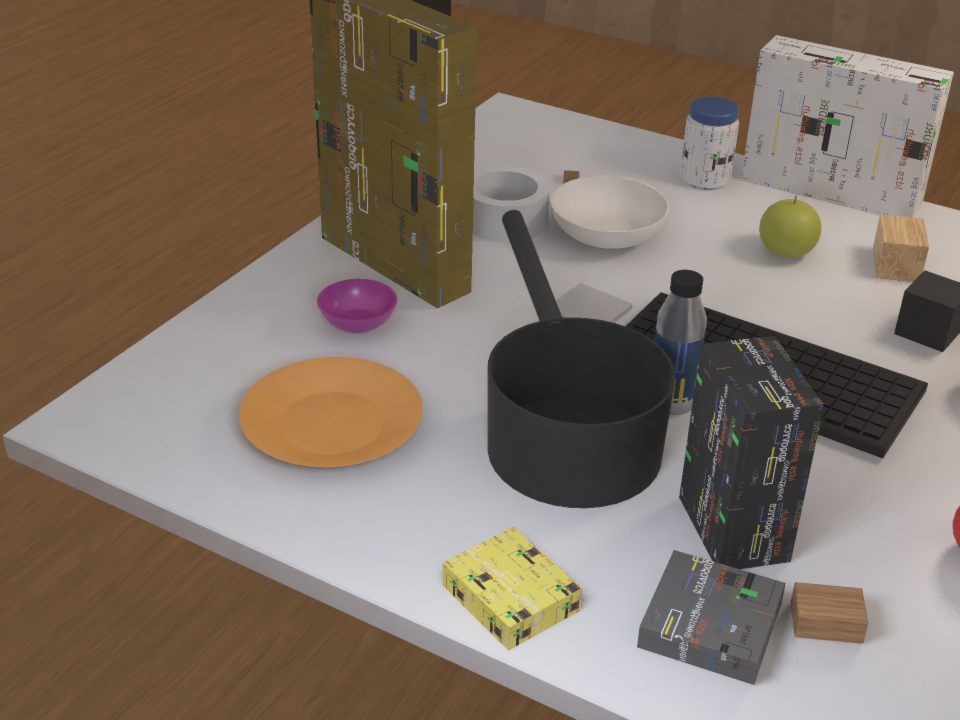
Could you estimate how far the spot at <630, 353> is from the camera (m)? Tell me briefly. Somewhere near 1.3m.
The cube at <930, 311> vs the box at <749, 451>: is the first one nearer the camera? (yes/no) no
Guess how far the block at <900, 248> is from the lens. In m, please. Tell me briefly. Around 1.5m.
